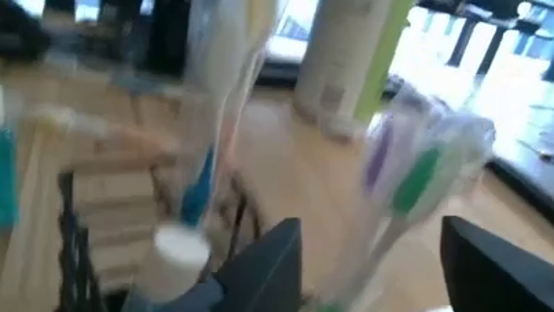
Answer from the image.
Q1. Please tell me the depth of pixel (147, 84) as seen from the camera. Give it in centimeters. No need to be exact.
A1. The depth is 52 cm.

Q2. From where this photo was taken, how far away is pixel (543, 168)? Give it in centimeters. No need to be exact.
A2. Approximately 270 cm.

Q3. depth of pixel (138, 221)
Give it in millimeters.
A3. That's 334 mm.

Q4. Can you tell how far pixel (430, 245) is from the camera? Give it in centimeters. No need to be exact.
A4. The depth is 38 cm.

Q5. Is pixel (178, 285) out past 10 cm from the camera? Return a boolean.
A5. True

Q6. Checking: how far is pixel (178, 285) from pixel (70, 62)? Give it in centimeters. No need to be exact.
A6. The distance is about 41 cm.

